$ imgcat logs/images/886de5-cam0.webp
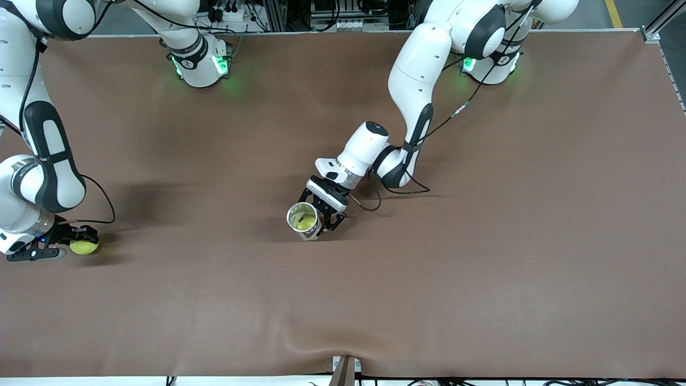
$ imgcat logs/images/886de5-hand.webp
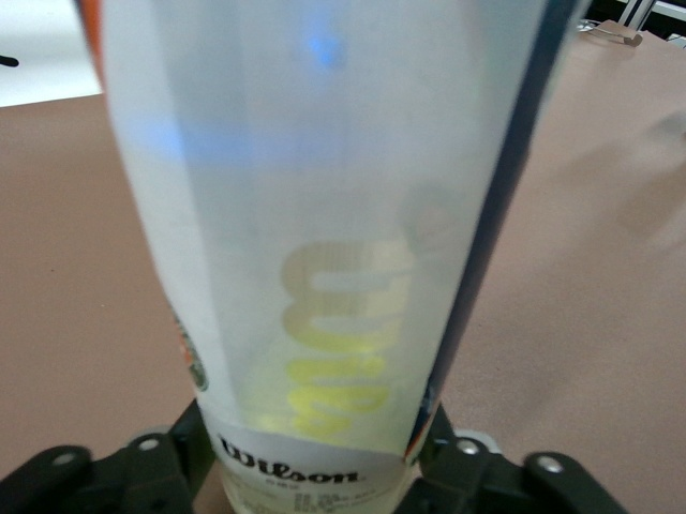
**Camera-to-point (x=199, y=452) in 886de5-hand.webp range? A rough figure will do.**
About 0.13 m.

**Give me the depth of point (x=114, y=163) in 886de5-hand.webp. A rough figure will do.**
About 0.32 m.

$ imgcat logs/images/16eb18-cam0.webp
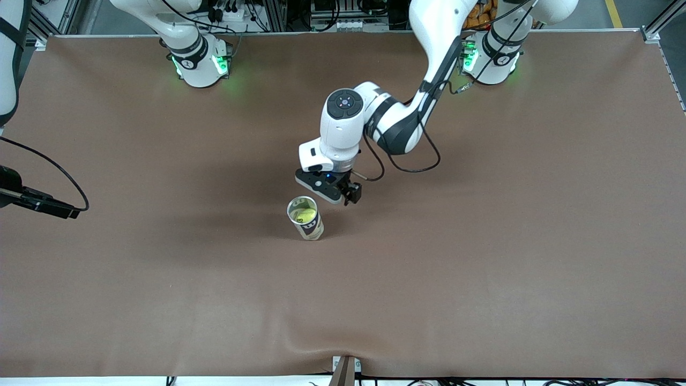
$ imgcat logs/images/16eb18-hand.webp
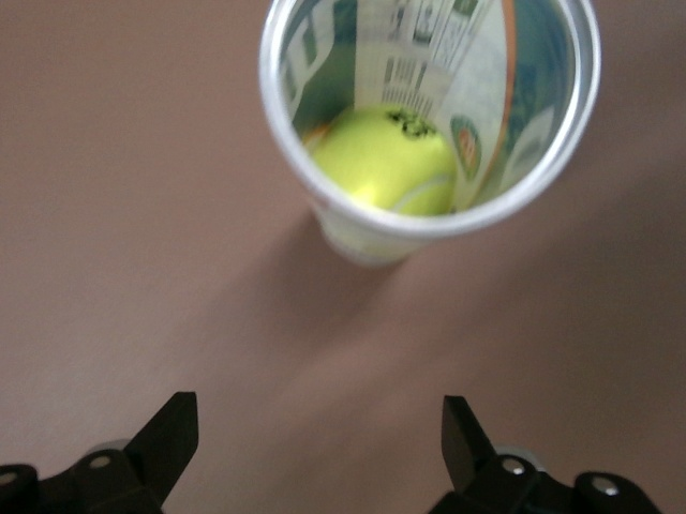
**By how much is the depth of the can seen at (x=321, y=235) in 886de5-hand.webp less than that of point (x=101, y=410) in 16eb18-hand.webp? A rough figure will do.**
0.22 m.

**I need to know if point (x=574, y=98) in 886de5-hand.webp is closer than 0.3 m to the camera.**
No.

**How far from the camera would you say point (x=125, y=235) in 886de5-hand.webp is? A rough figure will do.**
About 0.27 m.

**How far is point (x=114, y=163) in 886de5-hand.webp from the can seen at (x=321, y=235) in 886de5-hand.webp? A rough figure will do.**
About 0.32 m.

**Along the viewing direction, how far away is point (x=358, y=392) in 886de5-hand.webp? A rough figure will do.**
About 0.09 m.

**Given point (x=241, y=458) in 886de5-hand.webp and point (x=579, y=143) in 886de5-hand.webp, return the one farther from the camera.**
Point (x=579, y=143) in 886de5-hand.webp.

